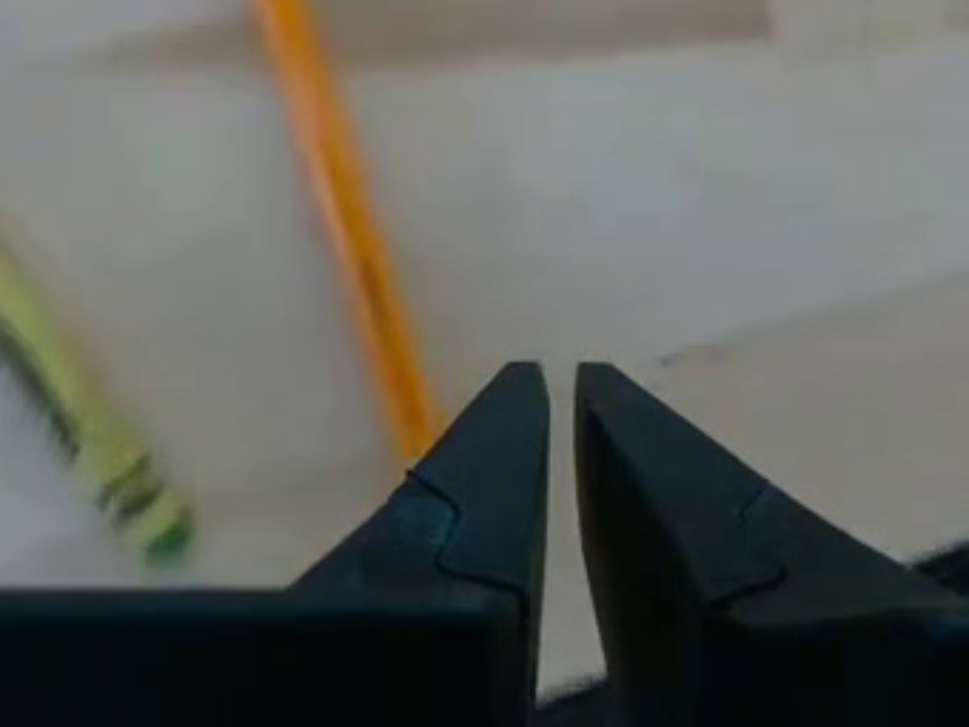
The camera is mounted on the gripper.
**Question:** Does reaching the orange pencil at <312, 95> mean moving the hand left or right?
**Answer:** left

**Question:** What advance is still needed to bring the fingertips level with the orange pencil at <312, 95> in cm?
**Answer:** 5.3

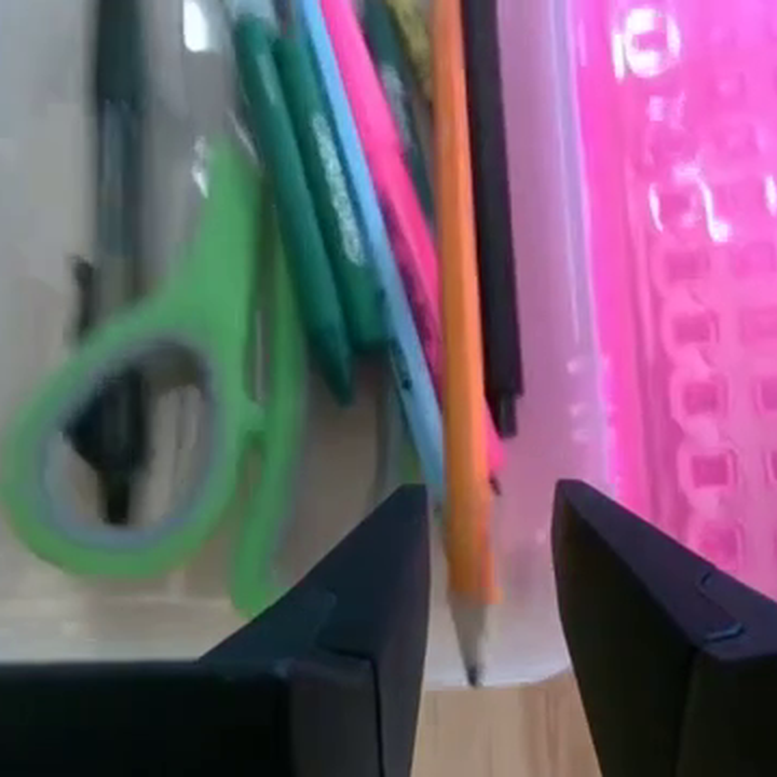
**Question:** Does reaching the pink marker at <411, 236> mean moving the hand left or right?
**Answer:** left

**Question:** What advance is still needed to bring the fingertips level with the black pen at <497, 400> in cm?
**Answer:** 3.5

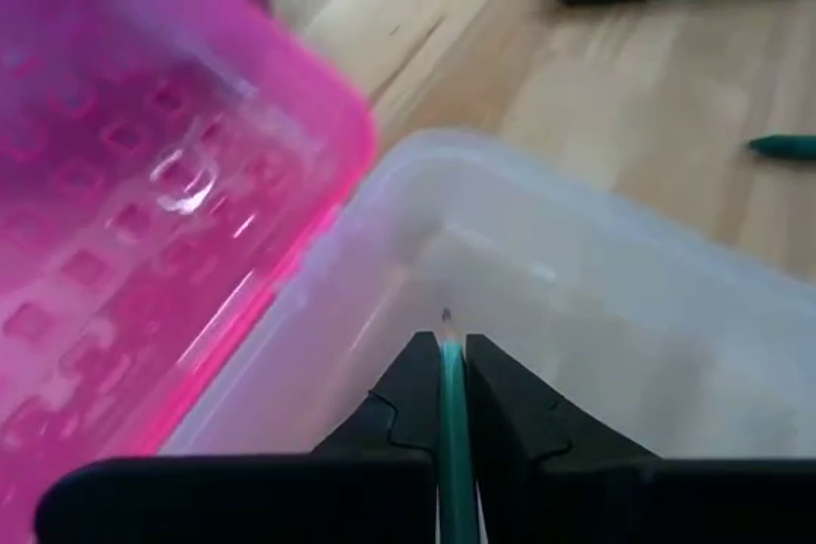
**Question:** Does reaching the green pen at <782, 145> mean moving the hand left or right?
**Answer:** right

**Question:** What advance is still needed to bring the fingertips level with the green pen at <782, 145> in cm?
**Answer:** 8.6

